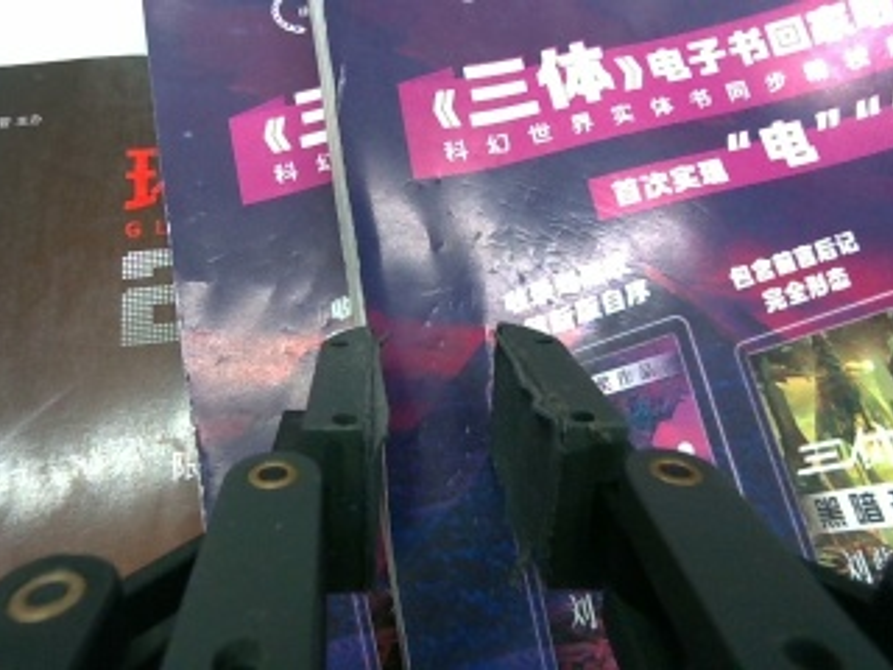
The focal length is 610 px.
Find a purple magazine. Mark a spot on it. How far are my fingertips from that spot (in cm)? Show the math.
Where the fingertips would meet: at (439, 375), depth ≈ 11.4 cm
Purple magazine: at (266, 300), depth ≈ 10.7 cm
Ahead = object depth - fingertip depth = 10.7 - 11.4 = -0.7 cm
Right of the fingertips ≈ -3.1 cm
Down from the fingertips ≈ -1.4 cm
Distance = √(ahead² + right² + down²) = √((-0.7)² + (-3.1)² + (-1.4)²) = 3.5 cm
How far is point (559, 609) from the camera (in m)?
0.090
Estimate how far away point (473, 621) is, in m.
0.089
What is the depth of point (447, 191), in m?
0.121
